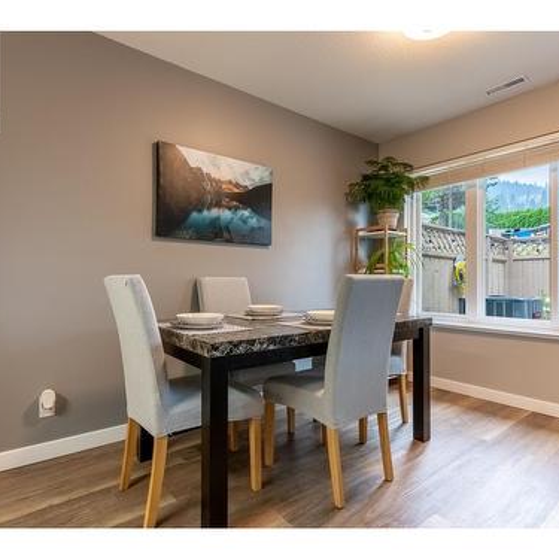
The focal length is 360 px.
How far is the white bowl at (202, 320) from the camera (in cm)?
168.1
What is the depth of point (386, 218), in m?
3.291
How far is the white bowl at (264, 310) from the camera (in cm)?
204.4
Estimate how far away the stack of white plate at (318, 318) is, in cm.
183.4
